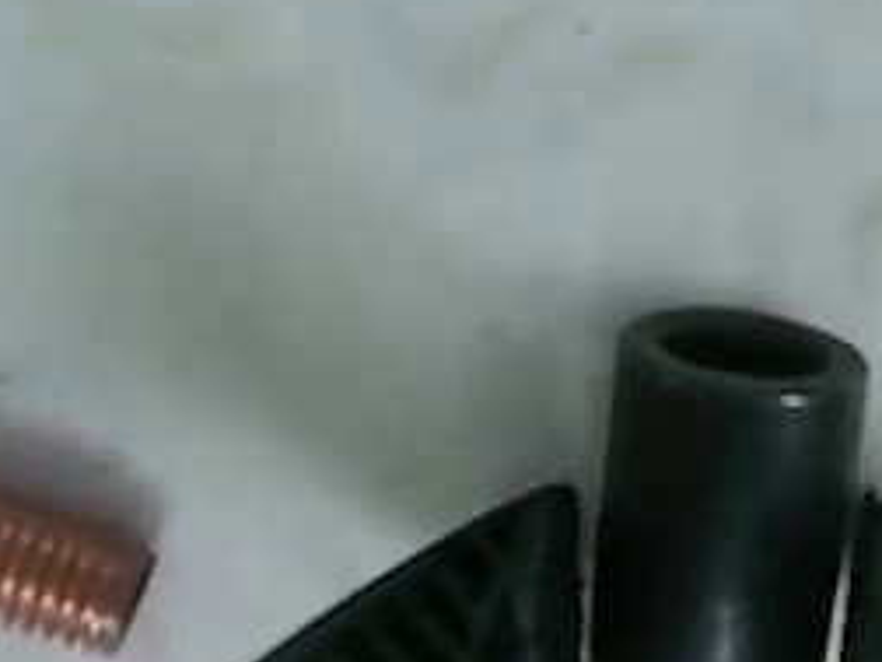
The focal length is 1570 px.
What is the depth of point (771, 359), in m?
0.115
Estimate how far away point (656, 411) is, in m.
0.107
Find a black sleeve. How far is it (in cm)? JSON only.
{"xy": [719, 502], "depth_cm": 10.7}
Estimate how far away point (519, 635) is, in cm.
11.3
